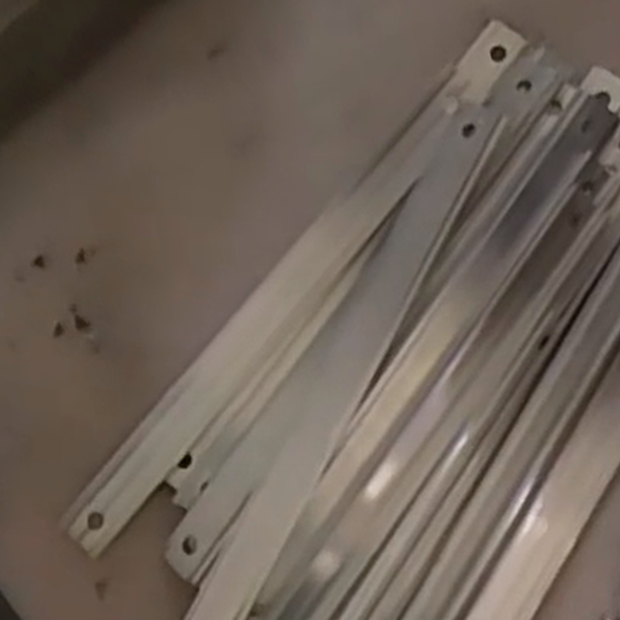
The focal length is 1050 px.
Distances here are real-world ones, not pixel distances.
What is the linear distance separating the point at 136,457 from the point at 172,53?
6.00 inches

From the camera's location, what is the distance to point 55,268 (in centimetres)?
39.5

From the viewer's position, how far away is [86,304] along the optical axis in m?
0.394

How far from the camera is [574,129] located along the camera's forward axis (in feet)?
1.203

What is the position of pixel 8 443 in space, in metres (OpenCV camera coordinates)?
(-0.111, 0.049, 0.389)

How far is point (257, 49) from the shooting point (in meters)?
0.400

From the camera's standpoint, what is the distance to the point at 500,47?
0.382 meters

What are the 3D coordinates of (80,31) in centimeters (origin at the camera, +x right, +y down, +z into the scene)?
(-8.5, -10.3, 38.8)

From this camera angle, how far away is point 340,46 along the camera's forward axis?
399 mm

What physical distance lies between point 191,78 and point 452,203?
0.112 m

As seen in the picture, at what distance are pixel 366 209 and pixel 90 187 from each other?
0.344ft

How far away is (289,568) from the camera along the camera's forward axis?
1.207 ft

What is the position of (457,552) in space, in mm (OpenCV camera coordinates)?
(51, 84, 368)

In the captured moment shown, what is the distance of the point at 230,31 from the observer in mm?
398

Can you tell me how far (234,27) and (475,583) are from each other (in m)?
0.221

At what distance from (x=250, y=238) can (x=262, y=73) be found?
0.211 feet

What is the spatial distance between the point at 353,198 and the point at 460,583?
0.141 metres

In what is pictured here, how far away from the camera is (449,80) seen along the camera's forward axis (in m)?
0.378
